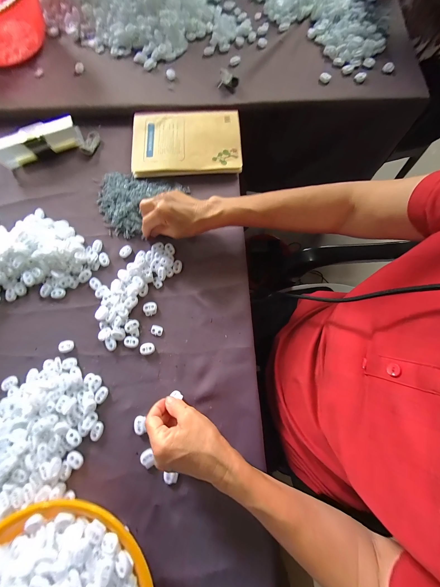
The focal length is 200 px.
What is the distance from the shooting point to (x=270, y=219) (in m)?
0.312

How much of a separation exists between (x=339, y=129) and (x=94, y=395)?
2.368 ft

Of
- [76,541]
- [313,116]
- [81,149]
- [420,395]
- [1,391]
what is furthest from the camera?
[313,116]

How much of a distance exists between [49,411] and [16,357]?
110 millimetres

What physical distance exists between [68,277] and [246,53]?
0.603m

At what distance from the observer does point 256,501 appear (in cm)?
21.8

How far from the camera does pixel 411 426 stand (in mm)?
177

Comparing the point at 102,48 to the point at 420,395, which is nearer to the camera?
the point at 420,395

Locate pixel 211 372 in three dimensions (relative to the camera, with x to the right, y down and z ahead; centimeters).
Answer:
(-1.3, 12.2, 31.5)

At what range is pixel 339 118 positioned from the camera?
1.465 ft

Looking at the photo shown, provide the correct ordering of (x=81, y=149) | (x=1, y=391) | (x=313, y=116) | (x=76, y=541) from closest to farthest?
(x=76, y=541) → (x=1, y=391) → (x=81, y=149) → (x=313, y=116)

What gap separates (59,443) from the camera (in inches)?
11.42

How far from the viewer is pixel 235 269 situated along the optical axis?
0.354 meters

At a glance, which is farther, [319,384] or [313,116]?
[313,116]

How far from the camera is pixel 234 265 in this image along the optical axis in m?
0.357

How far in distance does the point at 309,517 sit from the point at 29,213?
0.623 meters

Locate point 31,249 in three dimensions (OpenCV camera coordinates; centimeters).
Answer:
(-31.7, -7.3, 33.9)

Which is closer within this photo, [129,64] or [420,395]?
[420,395]

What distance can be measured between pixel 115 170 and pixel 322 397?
1.768 ft

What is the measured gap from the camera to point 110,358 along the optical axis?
32.2 centimetres

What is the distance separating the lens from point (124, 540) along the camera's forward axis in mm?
245

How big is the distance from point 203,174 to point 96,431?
0.461 metres

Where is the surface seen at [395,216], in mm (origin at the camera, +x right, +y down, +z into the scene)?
(211, -92, 246)
